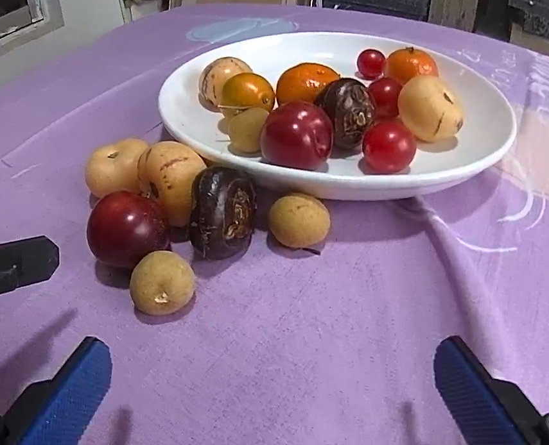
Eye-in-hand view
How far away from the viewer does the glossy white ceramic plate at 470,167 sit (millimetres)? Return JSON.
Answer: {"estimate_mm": 184}
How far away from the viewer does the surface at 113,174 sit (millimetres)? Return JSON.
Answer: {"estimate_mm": 214}
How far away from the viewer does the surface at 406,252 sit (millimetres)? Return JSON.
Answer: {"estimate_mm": 194}
